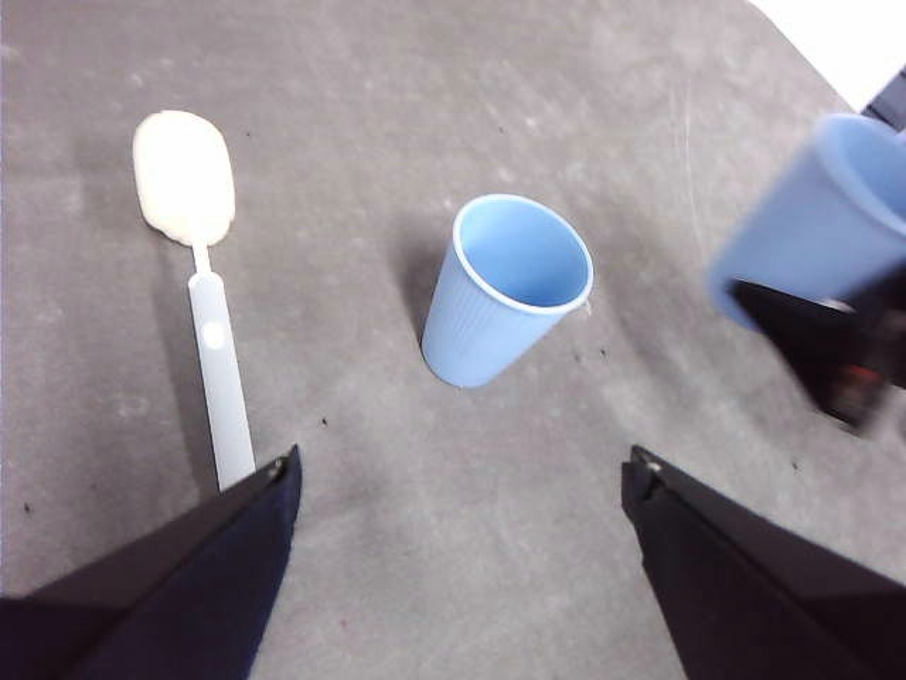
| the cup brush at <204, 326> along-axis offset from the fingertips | 22.6 centimeters |
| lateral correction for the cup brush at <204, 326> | left |
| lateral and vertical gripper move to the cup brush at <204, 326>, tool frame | 14.5 centimeters to the left, 4.7 centimeters down |
